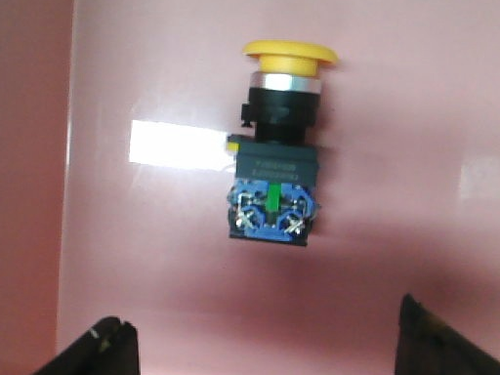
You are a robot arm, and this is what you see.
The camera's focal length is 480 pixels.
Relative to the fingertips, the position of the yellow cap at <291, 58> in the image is higher.
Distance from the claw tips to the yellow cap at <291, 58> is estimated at 114mm.
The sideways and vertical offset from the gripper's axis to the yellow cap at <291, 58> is 10mm right and 63mm up.
